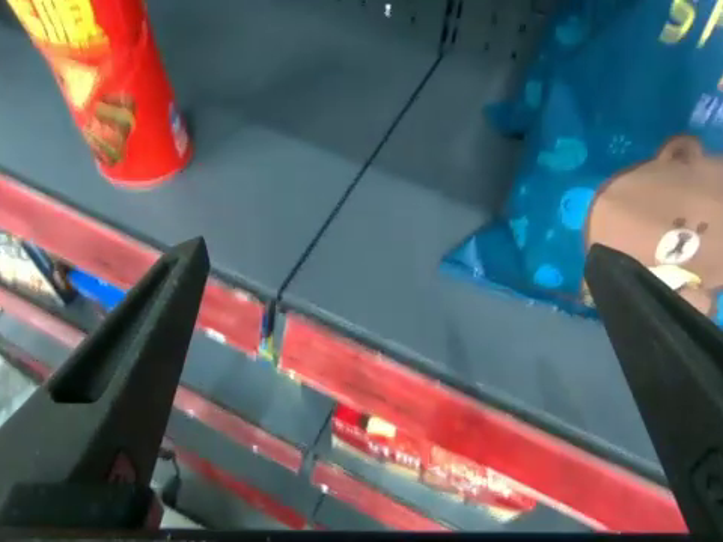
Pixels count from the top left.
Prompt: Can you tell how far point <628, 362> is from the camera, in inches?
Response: 4.1 in

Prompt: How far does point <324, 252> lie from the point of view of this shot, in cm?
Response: 32.3 cm

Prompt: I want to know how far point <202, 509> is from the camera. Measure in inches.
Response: 39.4 in

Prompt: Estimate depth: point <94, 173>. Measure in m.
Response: 0.353 m

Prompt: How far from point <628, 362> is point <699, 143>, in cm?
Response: 16.7 cm

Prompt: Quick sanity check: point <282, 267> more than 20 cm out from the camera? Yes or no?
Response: yes

